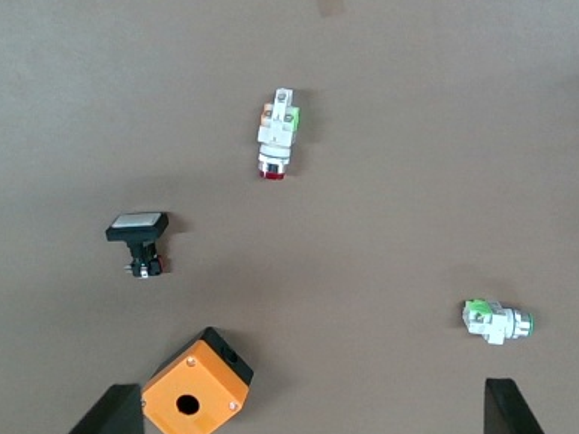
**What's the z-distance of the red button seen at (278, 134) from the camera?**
0.513 meters.

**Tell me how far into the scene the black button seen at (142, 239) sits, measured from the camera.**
0.555 meters.

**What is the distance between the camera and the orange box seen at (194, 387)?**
0.552 meters.

